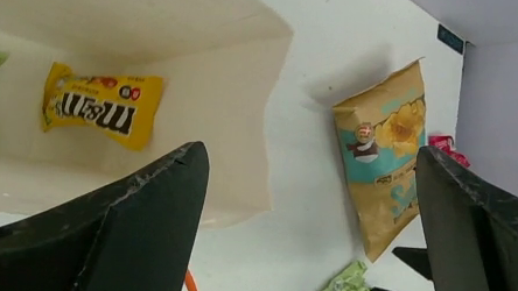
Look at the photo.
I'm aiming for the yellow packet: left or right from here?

left

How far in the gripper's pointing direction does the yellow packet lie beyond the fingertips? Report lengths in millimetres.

170mm

